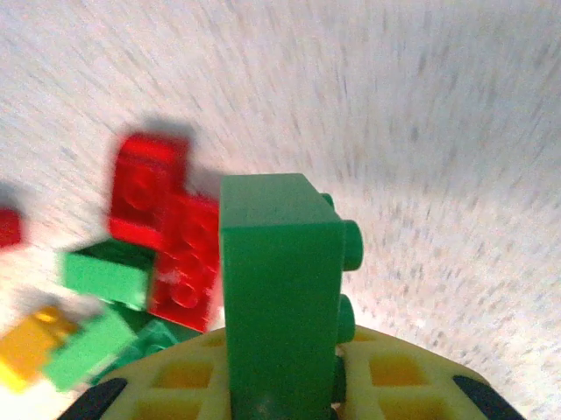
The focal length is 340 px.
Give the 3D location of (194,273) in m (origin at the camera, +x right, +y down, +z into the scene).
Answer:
(-0.044, 0.030, 0.171)

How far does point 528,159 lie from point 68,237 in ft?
0.81

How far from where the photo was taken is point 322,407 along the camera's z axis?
0.224 ft

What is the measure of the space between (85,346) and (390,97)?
0.647 feet

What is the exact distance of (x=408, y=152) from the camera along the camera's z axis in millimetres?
161

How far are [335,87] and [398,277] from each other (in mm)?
98

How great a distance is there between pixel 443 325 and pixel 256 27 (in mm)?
174

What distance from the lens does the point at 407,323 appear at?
6.82 inches

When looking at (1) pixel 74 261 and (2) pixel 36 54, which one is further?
(2) pixel 36 54

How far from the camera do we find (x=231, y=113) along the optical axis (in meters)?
0.17

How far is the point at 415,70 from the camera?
0.15 m

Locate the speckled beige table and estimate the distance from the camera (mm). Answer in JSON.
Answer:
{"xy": [395, 105], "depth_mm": 159}

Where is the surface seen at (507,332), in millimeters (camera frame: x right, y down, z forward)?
(109, 58, 164)

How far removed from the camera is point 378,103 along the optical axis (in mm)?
161

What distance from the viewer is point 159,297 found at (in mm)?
173

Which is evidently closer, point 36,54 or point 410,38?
point 410,38

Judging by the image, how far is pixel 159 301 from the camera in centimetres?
17.3

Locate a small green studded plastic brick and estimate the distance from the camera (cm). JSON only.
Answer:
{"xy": [280, 289], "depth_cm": 5.6}

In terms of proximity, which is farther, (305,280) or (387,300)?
(387,300)
